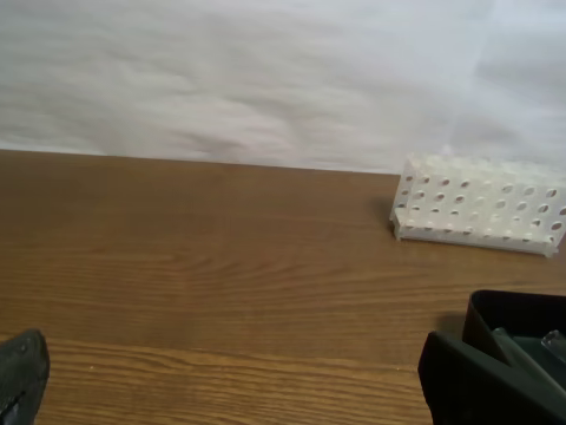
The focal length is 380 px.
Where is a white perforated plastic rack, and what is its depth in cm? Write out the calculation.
Position in the image: (481, 202)
Edges: (486, 246), (495, 162)
Size in pixels = √((495 - 486)² + (246 - 162)²) = 84 px
Physical size ≈ 10.1 cm
Depth = focal length · physical size / size in pixels = 380 · 10.1 / 84 = 45.7 cm
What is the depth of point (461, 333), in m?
0.335
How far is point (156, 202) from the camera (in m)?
0.518
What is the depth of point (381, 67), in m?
0.549
